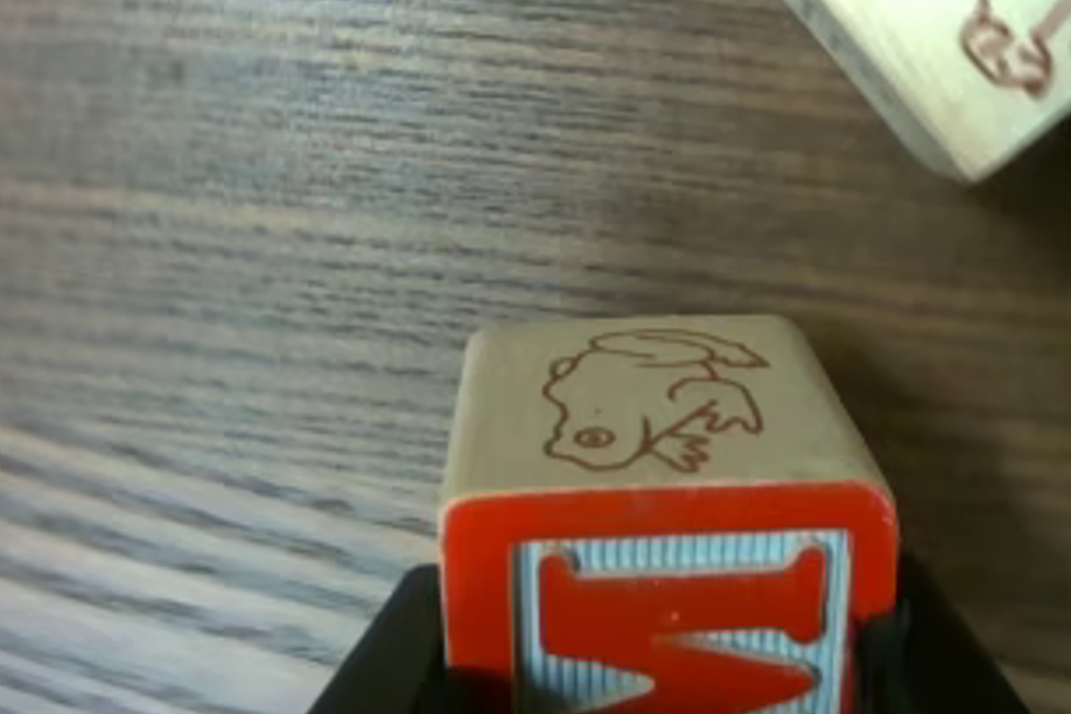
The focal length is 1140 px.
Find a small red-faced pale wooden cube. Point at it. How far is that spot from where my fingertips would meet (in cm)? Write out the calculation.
Where the fingertips would meet: at (662, 626), depth ~ 9.5 cm
Small red-faced pale wooden cube: at (666, 519), depth ~ 7.8 cm
Ahead = object depth - fingertip depth = 7.8 - 9.5 = -1.7 cm
Right of the fingertips ~ 0.0 cm
Down from the fingertips ~ -1.3 cm
Straight-line distance = sqrt(ahead**2 + right**2 + down**2) = sqrt((-1.7)**2 + 0.0**2 + (-1.3)**2) = 2.1 cm
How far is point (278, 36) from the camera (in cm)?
11.8
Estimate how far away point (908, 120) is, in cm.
9.2
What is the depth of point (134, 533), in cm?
12.5
